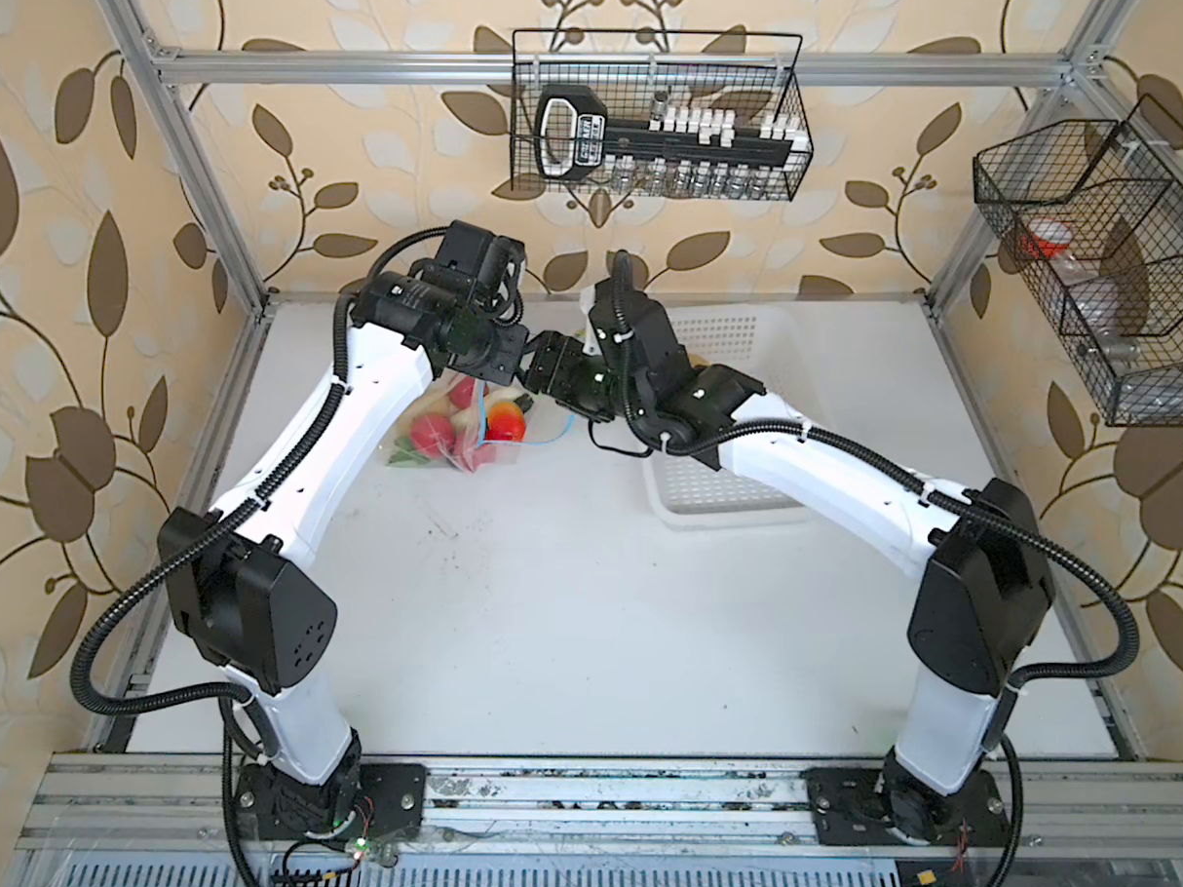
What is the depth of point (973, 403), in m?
1.147
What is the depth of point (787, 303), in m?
1.243
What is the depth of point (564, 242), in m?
1.174
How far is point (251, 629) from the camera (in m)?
0.453
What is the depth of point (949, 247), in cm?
117.7
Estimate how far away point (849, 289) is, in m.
1.255
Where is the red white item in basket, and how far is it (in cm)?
(1046, 239), 81.9 cm
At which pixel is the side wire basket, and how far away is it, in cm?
(1120, 244), 82.0 cm
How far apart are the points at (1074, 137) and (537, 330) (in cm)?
76.7
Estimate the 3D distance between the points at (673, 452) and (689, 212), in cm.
63.0
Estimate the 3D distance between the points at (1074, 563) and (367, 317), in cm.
49.5
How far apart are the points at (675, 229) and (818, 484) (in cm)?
69.1
